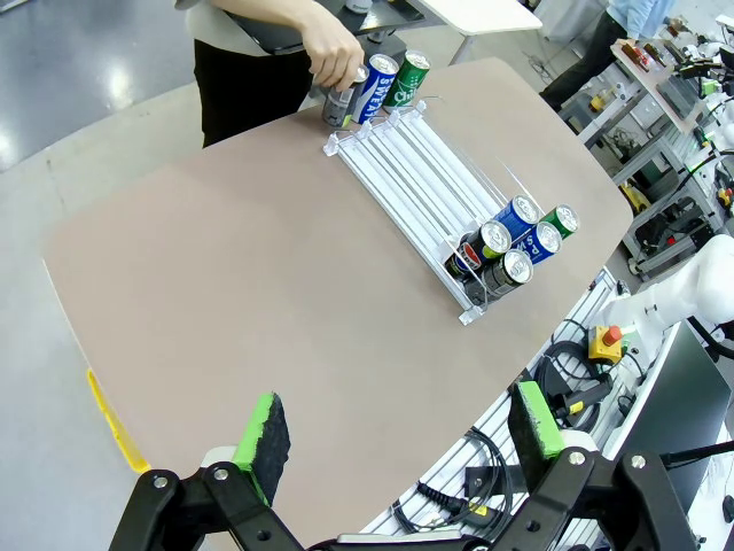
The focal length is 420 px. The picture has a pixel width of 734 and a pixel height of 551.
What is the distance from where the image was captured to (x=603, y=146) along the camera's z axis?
2.61m

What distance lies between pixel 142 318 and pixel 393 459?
1.272 ft

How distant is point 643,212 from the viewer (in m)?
2.06

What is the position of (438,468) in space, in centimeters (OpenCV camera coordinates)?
(13.0, 33.8, 69.2)

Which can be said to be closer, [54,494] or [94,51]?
[54,494]

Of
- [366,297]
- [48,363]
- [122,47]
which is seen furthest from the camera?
[122,47]

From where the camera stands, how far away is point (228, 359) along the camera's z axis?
515 millimetres

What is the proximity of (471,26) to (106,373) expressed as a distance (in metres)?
1.27

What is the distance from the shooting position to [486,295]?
0.61m

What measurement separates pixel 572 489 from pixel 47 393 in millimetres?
1536

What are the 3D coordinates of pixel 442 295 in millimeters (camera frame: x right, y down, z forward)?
(120, 23, 655)

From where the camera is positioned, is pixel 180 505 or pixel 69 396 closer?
pixel 180 505

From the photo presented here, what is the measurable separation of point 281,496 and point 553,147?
0.95 m

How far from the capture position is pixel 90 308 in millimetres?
475

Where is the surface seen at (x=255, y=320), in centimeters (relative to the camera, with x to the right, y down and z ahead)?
(-15.0, 5.3, 54.6)

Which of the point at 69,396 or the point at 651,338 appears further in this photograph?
the point at 69,396

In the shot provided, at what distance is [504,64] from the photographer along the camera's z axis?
1.02 meters

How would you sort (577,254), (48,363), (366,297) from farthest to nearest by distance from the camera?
1. (48,363)
2. (577,254)
3. (366,297)

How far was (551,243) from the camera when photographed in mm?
580

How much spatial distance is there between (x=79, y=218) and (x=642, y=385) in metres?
1.25

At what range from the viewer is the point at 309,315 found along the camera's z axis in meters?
0.57

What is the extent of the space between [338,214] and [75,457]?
3.933 feet

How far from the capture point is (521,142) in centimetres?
88.7
